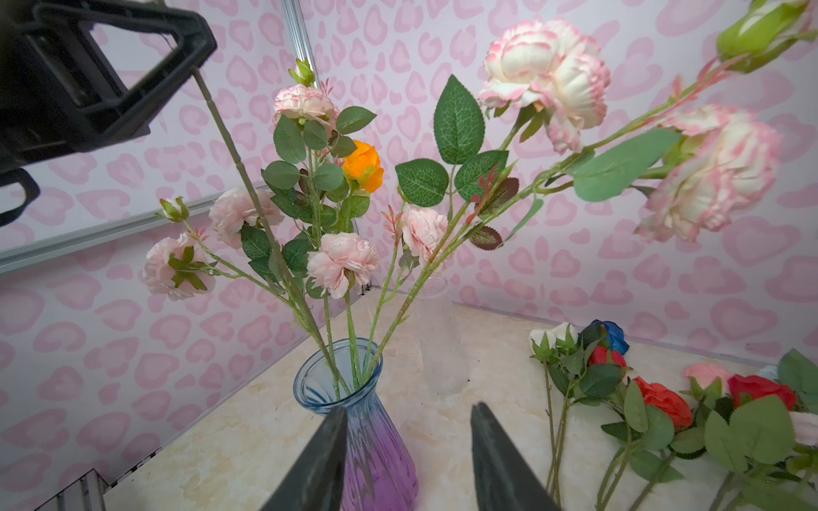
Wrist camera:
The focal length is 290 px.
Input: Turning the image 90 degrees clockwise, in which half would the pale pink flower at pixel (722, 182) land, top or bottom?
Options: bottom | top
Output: bottom
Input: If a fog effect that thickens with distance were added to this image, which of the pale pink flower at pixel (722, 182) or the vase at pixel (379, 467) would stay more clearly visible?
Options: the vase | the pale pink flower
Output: the pale pink flower
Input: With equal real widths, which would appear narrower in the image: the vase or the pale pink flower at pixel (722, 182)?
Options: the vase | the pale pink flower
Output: the vase
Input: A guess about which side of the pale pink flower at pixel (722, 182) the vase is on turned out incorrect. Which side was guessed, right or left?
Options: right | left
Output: right
